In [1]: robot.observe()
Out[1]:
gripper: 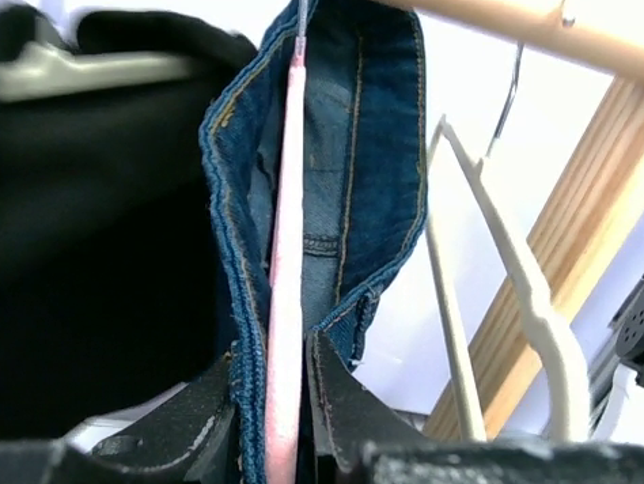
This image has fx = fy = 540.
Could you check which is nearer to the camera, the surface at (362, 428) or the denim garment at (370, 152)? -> surface at (362, 428)
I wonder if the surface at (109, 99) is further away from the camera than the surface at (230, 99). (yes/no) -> Yes
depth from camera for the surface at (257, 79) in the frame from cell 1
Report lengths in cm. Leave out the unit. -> 17.5
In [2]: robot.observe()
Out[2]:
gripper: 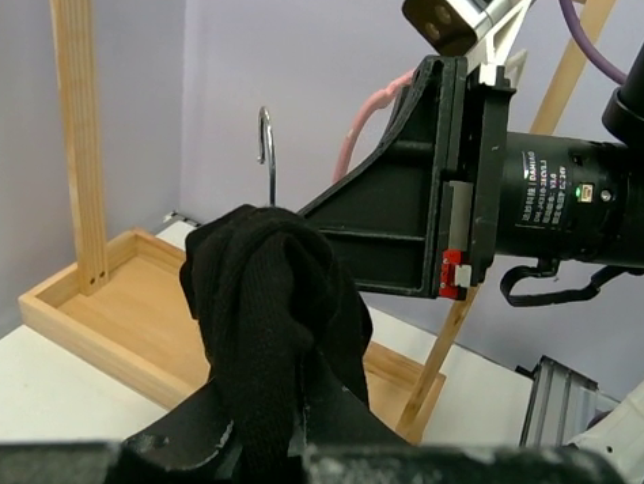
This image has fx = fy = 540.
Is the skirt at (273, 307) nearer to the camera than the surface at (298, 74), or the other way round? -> skirt at (273, 307)
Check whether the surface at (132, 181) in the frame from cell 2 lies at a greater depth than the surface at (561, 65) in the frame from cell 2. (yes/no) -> Yes
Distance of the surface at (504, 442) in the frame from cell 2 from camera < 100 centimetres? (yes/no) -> Yes
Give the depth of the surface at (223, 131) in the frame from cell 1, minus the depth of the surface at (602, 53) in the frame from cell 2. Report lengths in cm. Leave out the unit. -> -52.6
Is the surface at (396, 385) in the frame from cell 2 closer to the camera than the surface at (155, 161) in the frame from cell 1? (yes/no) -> No
